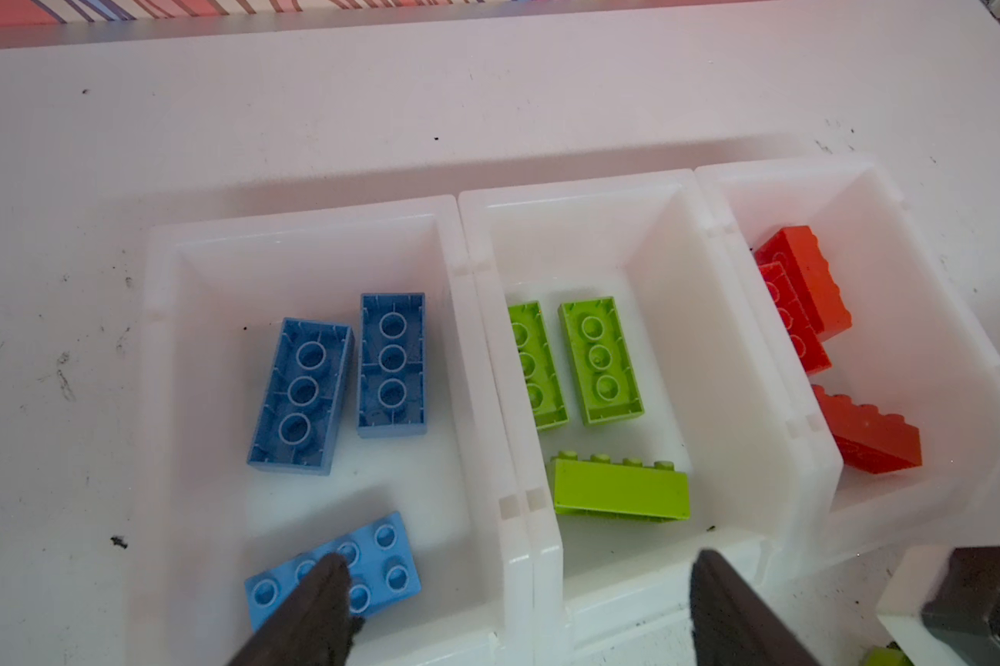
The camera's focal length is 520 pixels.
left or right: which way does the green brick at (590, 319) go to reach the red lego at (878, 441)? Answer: right
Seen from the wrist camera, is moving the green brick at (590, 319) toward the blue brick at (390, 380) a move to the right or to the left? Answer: left
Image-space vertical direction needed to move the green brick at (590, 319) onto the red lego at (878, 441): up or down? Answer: down
